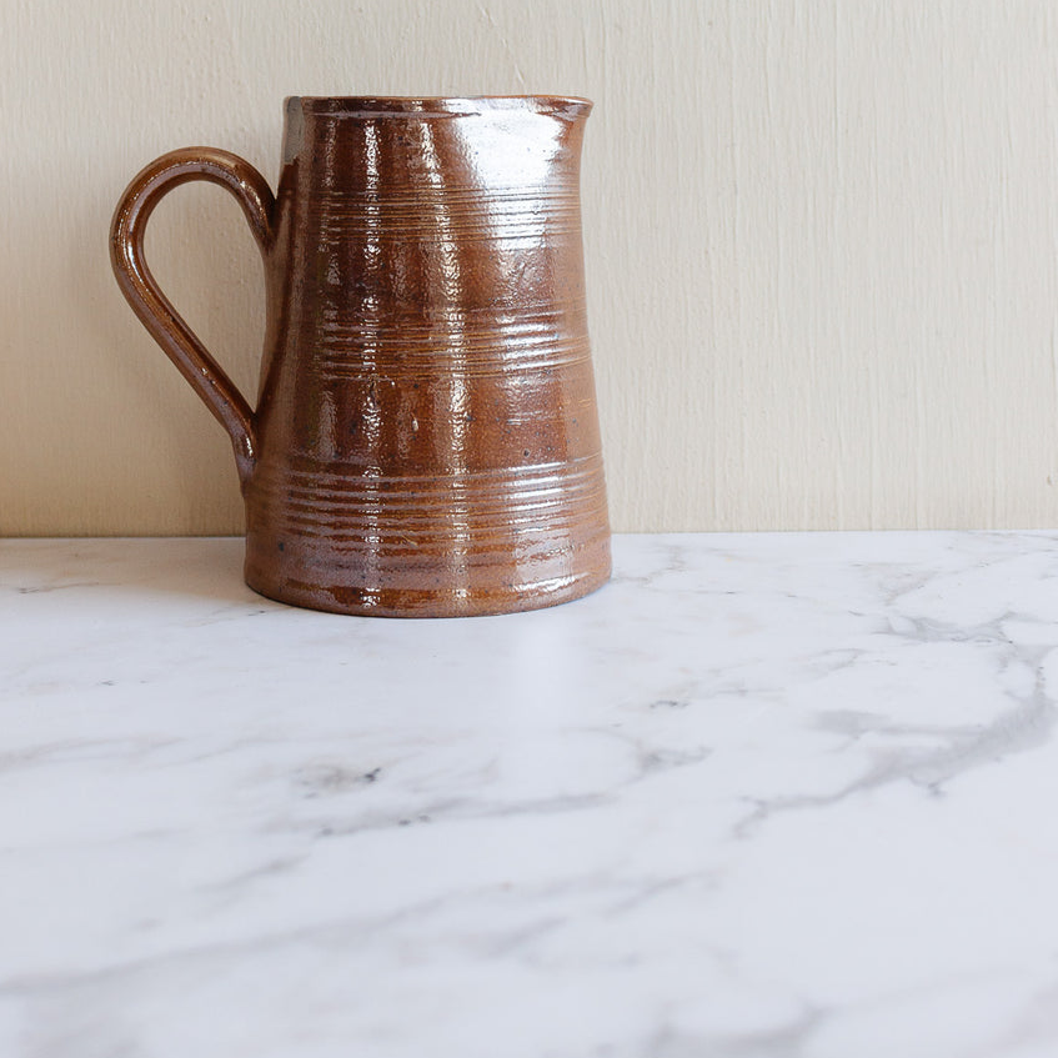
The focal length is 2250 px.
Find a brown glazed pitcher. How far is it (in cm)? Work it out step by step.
Location: (409, 356)
Edge pixels: (364, 98), (450, 615)
Span in pixels = sqrt((450 - 364)^2 + (615 - 98)^2) = 524 px
Actual span ≈ 16.3 cm
Distance from the camera = focal length * actual span / span in pixels = 2250 * 16.3 / 524 = 70.0 cm
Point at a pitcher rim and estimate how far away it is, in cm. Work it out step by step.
Location: (439, 104)
Edge pixels: (285, 108), (592, 104)
Span in pixels = sqrt((592 - 285)^2 + (108 - 104)^2) = 307 px
Actual span ≈ 9.6 cm
Distance from the camera = focal length * actual span / span in pixels = 2250 * 9.6 / 307 = 70.4 cm
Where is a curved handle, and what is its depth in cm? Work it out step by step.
Location: (154, 296)
Edge pixels: (173, 150), (244, 484)
Span in pixels = sqrt((244 - 173)^2 + (484 - 150)^2) = 341 px
Actual span ≈ 11.1 cm
Distance from the camera = focal length * actual span / span in pixels = 2250 * 11.1 / 341 = 73.2 cm
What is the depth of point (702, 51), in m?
0.786
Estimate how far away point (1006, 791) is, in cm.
57.6
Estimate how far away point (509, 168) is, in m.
0.705
